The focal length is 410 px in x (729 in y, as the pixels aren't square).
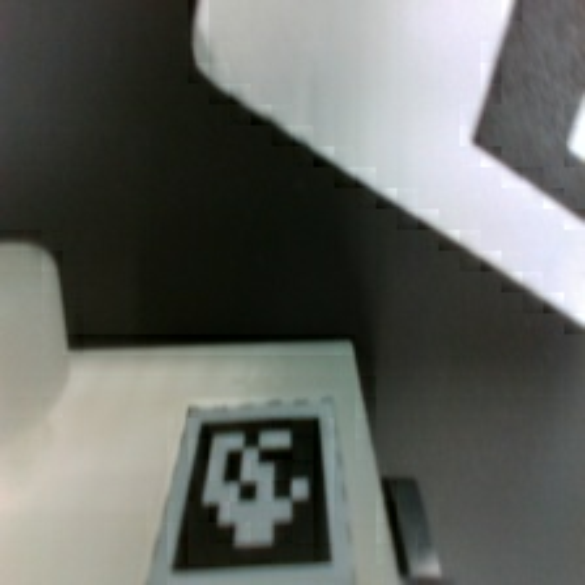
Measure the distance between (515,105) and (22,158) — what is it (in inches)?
3.77

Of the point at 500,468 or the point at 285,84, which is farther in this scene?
the point at 500,468

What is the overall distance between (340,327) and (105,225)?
50 mm

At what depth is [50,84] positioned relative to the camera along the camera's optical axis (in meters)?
0.078

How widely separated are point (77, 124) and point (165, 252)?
2.1 centimetres

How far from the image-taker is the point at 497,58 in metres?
0.077

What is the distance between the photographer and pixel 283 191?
8.3 cm

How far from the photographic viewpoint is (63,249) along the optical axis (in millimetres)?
84

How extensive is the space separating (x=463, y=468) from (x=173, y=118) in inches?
3.04

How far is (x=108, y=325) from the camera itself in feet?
0.286

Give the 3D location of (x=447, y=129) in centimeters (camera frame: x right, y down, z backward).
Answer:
(2.9, -1.7, -8.0)

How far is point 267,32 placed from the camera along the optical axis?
7.5 centimetres

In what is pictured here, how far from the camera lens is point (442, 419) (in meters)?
0.093

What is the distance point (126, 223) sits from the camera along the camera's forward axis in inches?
3.30

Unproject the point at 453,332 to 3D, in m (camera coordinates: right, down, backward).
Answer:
(0.034, 0.005, -0.090)

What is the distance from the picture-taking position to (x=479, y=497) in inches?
3.88

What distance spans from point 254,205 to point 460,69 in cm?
4.2

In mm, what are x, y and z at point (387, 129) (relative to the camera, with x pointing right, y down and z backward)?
(18, -17, -80)
